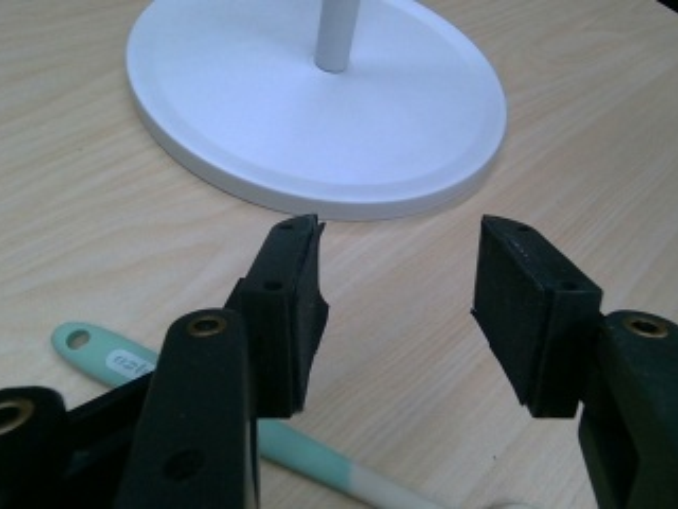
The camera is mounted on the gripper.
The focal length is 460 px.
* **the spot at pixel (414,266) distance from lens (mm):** 203
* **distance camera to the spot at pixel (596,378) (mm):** 74
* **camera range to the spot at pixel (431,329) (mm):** 186
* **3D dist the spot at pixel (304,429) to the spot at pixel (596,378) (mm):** 107
